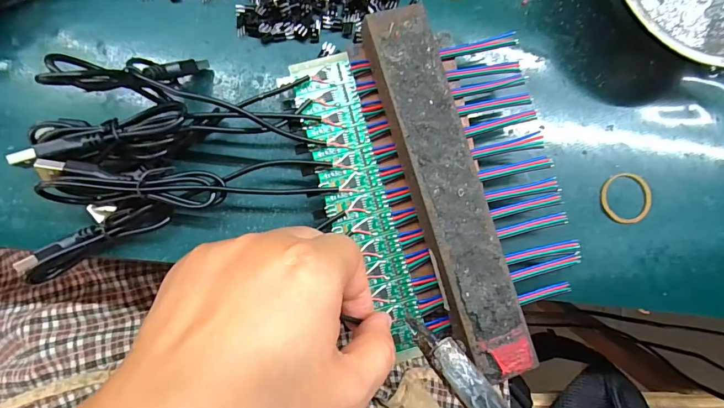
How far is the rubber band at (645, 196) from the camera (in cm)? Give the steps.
Edge pixels: (599, 198), (652, 198)
Real size ≈ 3.3 cm
Size in the image = 652 - 599 = 53 px
Focal length ≈ 400 px
Distance = focal length · real size / size in the image = 400 · 3.3 / 53 = 24.9 cm
